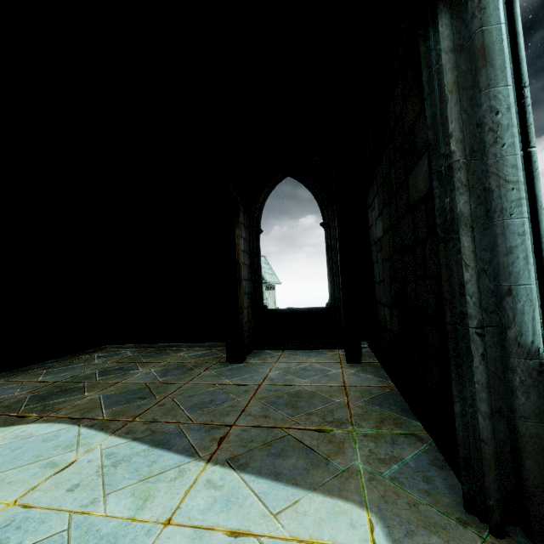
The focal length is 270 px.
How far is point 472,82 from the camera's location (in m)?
1.60

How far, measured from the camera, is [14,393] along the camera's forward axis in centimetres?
425

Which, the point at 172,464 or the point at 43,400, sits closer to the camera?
the point at 172,464

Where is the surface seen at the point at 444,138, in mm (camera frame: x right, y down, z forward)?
(1073, -830, 1696)

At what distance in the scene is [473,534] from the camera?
4.87 ft

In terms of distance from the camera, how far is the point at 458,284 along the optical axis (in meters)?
1.64

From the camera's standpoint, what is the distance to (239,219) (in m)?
5.69

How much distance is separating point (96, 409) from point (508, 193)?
457cm

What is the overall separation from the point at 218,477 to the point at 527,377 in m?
2.09

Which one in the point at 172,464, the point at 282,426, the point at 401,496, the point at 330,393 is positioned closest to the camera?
the point at 401,496

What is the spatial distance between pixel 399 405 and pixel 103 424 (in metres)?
3.34

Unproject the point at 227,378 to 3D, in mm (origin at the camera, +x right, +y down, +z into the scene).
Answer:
(-719, 1719, 4383)

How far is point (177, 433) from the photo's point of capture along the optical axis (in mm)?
2746

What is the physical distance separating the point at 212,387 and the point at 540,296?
3804 millimetres

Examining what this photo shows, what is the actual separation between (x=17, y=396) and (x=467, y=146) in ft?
20.2

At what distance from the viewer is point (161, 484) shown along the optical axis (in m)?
2.01

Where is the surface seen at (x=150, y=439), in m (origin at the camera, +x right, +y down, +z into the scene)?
(-1.18, 1.63, 2.66)

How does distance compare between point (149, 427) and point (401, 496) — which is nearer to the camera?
point (401, 496)

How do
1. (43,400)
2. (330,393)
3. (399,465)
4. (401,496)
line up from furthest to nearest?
(43,400)
(330,393)
(399,465)
(401,496)

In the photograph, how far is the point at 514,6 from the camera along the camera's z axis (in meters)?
1.57

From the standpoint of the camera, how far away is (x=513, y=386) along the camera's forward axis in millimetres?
1417

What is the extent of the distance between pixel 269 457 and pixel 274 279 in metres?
23.3

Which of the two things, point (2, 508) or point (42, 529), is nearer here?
point (42, 529)
